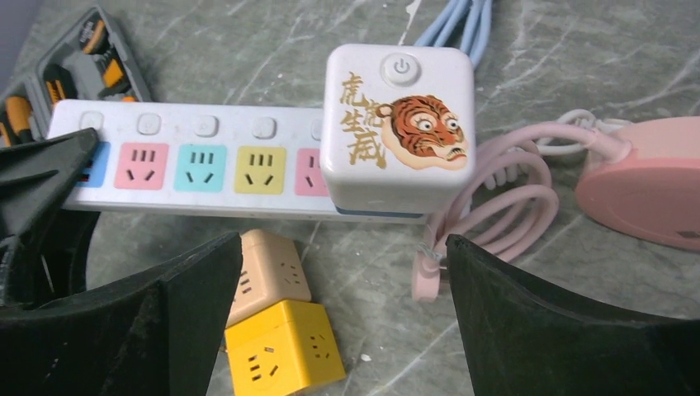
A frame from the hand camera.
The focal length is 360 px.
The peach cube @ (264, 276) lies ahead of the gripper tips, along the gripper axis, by 1.5 inches.
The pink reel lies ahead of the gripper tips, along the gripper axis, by 1.5 inches.
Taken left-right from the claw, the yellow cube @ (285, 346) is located 1.6 inches to the left.
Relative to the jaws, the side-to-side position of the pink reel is 5.8 inches to the right.
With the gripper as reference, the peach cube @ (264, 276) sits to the left.
